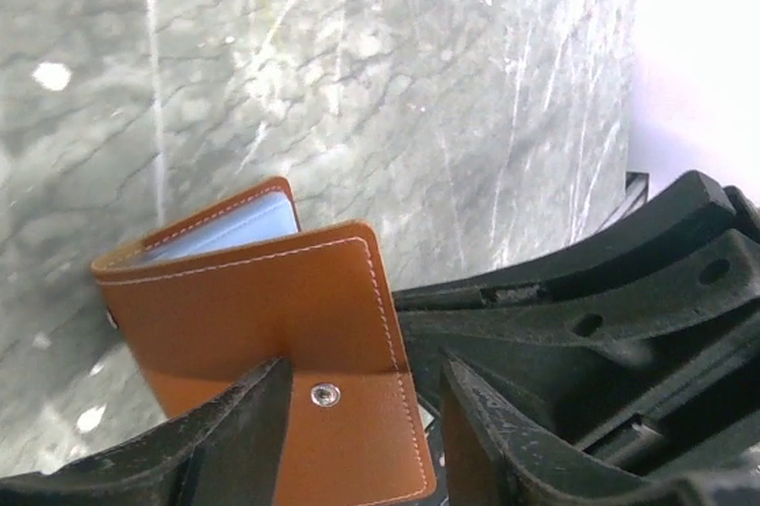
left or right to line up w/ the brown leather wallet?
My answer: left.
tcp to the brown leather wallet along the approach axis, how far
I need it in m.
About 0.010 m, forward only.
